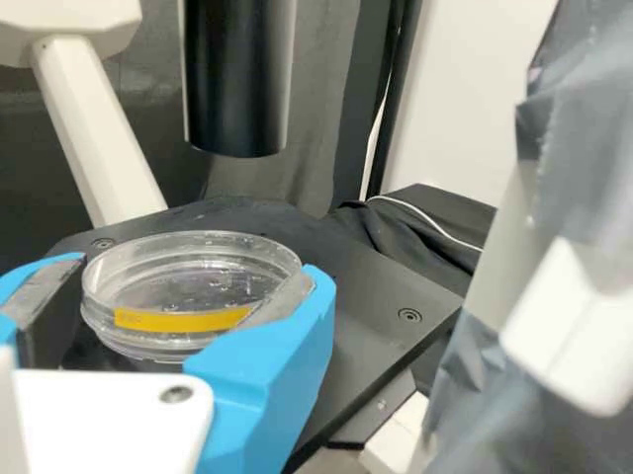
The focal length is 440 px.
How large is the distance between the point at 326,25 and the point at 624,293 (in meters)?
0.827

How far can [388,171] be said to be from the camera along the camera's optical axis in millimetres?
990

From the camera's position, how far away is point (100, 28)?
11.79 inches

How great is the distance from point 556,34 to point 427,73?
832mm

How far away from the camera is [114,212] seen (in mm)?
280

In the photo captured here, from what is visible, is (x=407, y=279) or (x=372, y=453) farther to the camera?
(x=407, y=279)

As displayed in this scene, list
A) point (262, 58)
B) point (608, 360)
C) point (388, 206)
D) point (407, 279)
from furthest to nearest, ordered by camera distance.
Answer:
point (388, 206) → point (407, 279) → point (262, 58) → point (608, 360)

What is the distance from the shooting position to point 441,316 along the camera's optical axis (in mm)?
230

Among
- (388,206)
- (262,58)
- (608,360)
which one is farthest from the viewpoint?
(388,206)

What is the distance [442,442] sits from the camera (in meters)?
0.139

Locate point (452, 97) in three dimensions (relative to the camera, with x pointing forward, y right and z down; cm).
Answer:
(85.4, 26.0, -26.6)

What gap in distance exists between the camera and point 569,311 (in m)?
0.074

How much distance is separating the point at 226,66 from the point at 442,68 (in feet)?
2.581

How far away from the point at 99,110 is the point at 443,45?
725 millimetres

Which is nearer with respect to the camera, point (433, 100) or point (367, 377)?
point (367, 377)

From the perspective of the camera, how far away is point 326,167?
942mm

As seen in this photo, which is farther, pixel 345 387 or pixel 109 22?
pixel 109 22

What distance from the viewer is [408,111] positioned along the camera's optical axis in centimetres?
91.8

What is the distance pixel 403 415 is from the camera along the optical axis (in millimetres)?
188

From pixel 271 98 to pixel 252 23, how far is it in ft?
0.091

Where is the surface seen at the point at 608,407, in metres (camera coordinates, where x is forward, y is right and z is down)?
(0.070, 0.046, 0.027)

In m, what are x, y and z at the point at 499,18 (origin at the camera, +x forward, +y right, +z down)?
(0.765, 0.313, -0.373)

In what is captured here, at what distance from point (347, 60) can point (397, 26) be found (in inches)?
4.45
